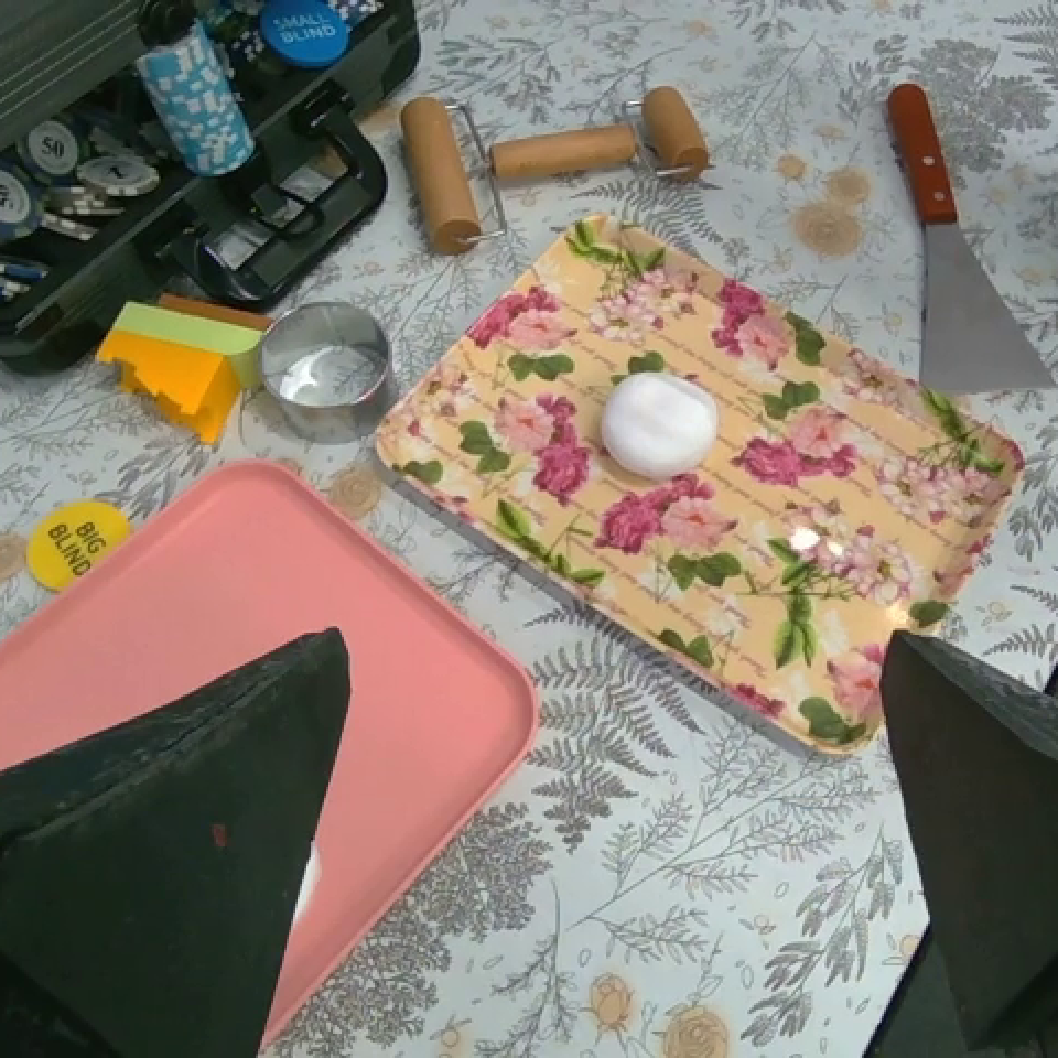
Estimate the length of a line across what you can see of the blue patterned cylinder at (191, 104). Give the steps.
Physical span: about 4.0 cm
Edges: (161, 120), (230, 86)
Span in pixels = sqrt((230 - 161)^2 + (120 - 86)^2) = 77 px
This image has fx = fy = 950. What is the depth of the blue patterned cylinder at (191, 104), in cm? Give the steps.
Depth = focal length * physical span / span in pixels = 950 * 4.0 / 77 = 49.4 cm
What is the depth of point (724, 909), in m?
0.42
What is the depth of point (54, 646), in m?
0.45
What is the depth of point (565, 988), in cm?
40.1
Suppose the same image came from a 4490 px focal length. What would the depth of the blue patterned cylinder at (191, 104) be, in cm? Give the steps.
Depth = focal length * physical span / span in pixels = 4490 * 4.0 / 77 = 233.2 cm
